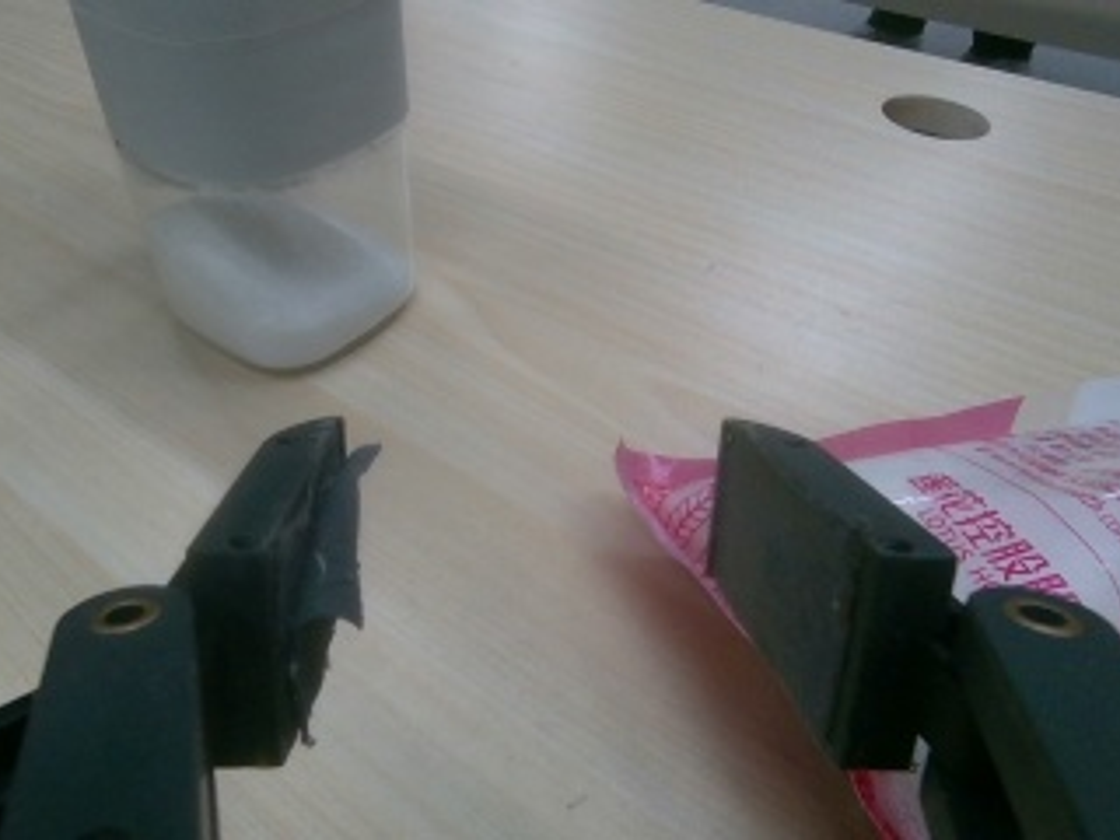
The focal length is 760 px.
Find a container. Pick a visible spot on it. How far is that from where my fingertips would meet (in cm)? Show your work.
Where the fingertips would meet: pixel (520, 479), depth ≈ 11.2 cm
Container: pixel (267, 194), depth ≈ 19.6 cm
Ahead = object depth − fingertip depth = 19.6 − 11.2 = 8.4 cm
Right of the fingertips ≈ -5.8 cm
Down from the fingertips ≈ -6.7 cm
Total distance = √(ahead² + right² + down²) = √(8.4² + (-5.8)² + (-6.7)²) = 12.2 cm
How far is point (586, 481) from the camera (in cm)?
21.5
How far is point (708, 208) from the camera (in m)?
0.32
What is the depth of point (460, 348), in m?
0.25
